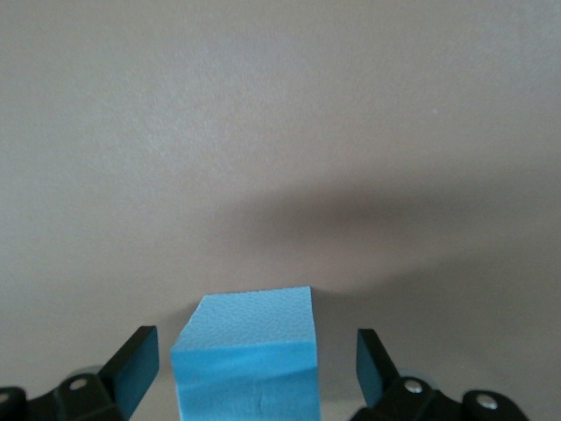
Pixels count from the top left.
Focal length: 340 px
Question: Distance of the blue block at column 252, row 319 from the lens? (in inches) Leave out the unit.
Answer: 5.9

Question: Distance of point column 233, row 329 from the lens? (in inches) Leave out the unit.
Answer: 5.6

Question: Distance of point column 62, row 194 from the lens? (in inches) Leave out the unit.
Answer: 7.2

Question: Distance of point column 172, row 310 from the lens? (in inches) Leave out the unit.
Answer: 7.5

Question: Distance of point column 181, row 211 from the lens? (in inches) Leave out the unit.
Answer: 7.2

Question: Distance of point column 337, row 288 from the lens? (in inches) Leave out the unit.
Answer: 7.4

